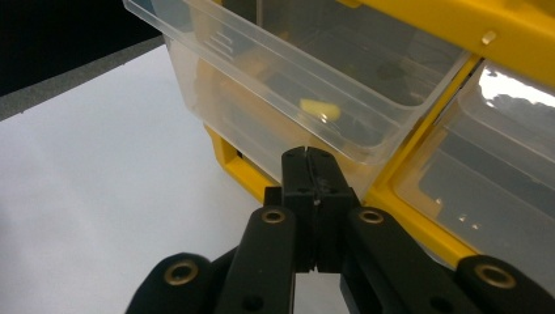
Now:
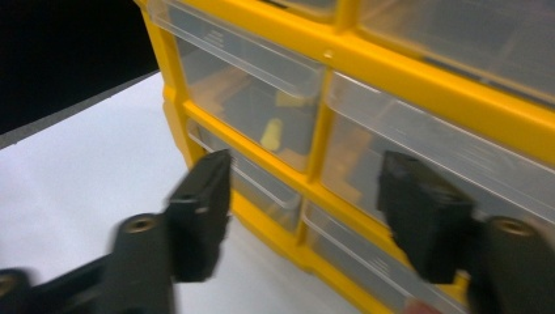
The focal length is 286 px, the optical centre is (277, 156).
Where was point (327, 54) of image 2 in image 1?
[485, 38]
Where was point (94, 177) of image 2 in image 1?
[110, 154]
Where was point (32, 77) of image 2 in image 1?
[34, 34]
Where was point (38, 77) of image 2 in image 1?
[41, 34]
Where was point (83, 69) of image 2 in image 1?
[88, 28]
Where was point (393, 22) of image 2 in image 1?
out of view
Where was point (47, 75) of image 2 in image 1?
[51, 32]
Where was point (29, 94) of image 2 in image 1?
[33, 52]
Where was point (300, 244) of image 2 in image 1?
hidden
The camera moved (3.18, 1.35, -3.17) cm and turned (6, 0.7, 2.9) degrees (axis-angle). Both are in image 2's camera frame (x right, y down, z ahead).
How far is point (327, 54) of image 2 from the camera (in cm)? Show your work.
Match in image 1: (485, 38)
Lens distortion: small
With the camera's turn undone = (485, 38) rotated by (-6, -0.7, -2.9) degrees = (467, 63)
Shift in x = 467 − 327 = 140 px
Pixels from centre = 467 − 277 = 190 px
Depth = (focal length × move right − pixels from centre × move ahead) ÷ shift = (286 × 3.18 − 190 × (-3.17)) ÷ 140 = (909.48 − (-602.3)) ÷ 140 = 1511.78 ÷ 140 = 10.8 cm
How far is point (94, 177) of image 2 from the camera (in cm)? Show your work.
Match in image 1: (110, 154)
Lens distortion: small
With the camera's turn undone = (110, 154) rotated by (-6, -0.7, -2.9) degrees = (105, 193)
Shift in y = 193 − 177 = 16 px
Pixels from centre = 193 − 156 = 37 px
Depth = (focal length × move down − pixels from centre × move ahead) ÷ shift = (286 × 1.35 − 37 × (-3.17)) ÷ 16 = (386.1 − (-117.29)) ÷ 16 = 503.39 ÷ 16 = 31.5 cm
